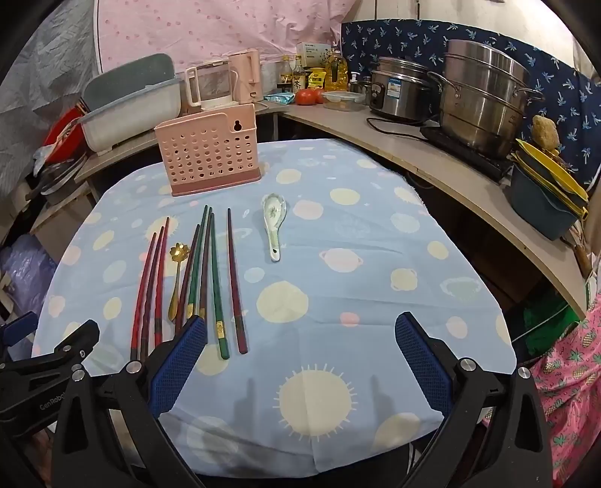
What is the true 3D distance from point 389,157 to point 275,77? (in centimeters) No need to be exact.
Roughly 93 centimeters in a straight line.
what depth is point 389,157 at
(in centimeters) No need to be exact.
Maybe 49 centimeters.
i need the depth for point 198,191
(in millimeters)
Its depth is about 407 millimeters.
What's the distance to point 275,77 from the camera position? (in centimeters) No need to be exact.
98 centimeters.
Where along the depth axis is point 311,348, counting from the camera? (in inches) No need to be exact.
Maybe 8 inches.
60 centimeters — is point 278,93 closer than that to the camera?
Nope
